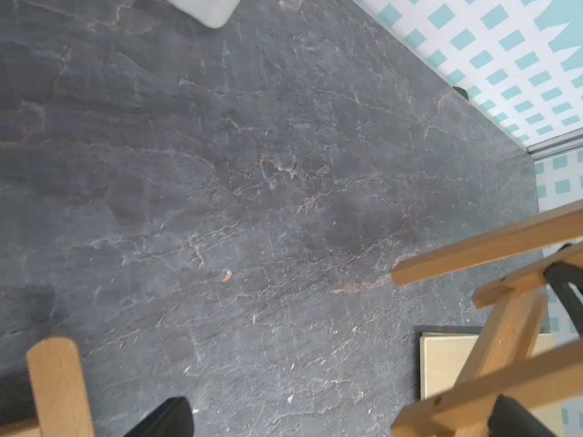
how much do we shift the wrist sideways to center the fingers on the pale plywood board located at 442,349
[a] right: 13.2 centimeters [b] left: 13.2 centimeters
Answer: [a] right: 13.2 centimeters
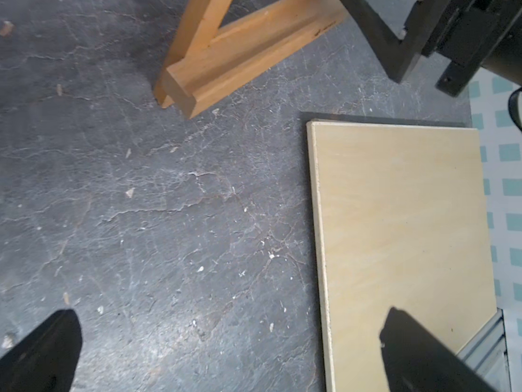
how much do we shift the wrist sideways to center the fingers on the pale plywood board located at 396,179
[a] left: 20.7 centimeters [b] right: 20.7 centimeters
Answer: [b] right: 20.7 centimeters
